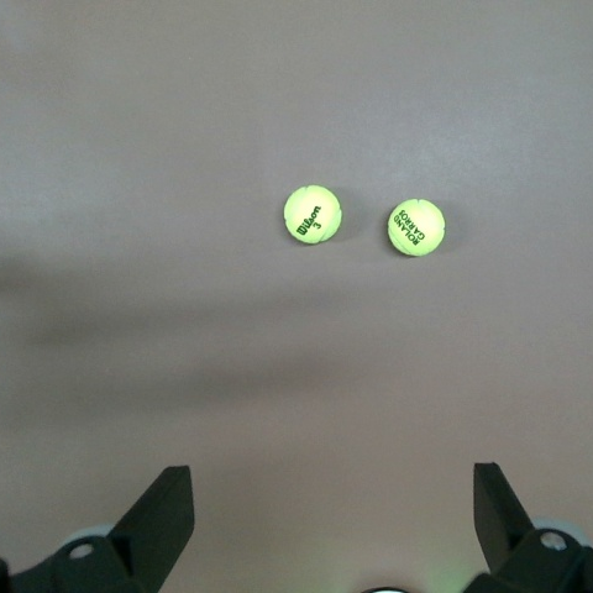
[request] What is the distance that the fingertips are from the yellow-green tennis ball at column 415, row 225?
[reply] Looks like 420 mm.
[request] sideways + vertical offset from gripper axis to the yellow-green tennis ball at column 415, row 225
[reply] It's 73 mm right and 98 mm up in the gripper's frame.
